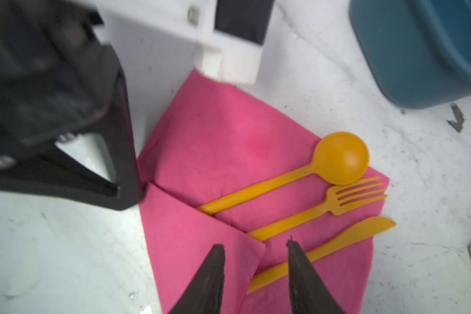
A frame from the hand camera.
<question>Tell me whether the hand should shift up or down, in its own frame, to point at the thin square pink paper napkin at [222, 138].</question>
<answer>Up</answer>
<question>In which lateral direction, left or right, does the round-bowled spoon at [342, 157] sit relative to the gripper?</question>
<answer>Right</answer>
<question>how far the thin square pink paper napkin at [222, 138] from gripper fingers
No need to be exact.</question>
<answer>80 millimetres</answer>
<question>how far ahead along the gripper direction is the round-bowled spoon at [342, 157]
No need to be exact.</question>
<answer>66 millimetres</answer>
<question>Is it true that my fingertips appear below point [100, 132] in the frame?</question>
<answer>Yes</answer>
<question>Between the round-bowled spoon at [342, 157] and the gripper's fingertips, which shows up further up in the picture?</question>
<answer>The round-bowled spoon at [342, 157]</answer>
